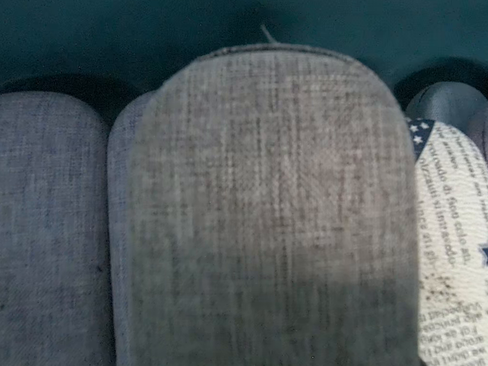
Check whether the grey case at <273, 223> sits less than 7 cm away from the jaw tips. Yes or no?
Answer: Yes.
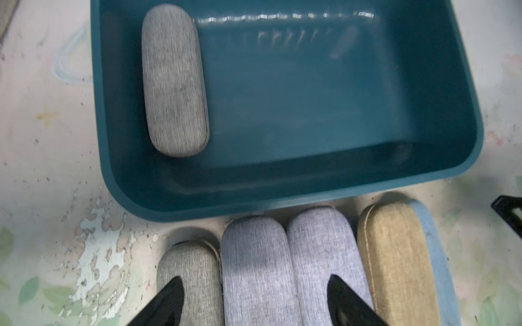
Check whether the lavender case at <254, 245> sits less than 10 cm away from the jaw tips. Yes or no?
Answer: Yes.
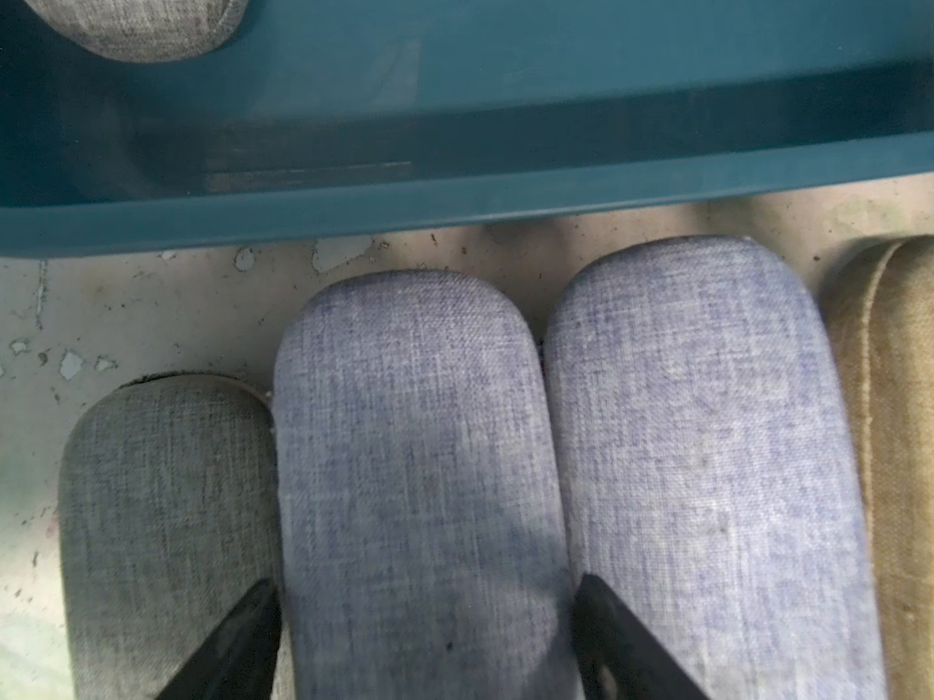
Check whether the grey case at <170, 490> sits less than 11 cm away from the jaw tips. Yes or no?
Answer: Yes.
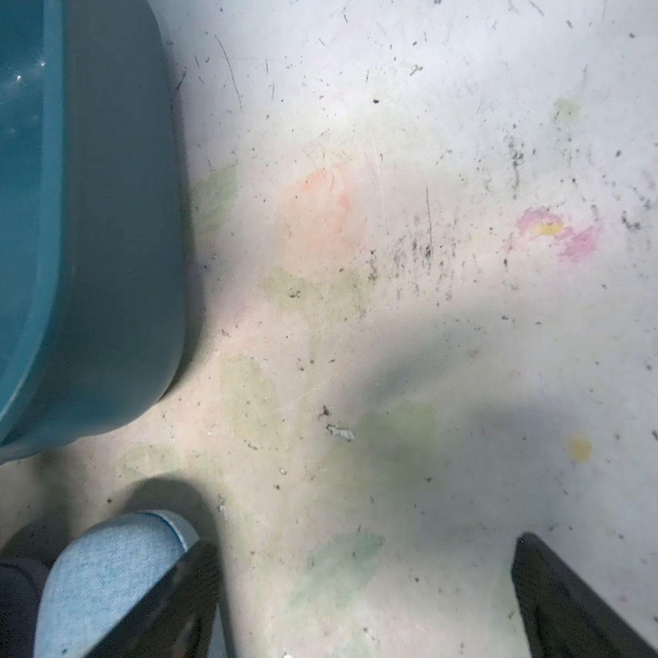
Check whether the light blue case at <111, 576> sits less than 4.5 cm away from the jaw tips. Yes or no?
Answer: No.
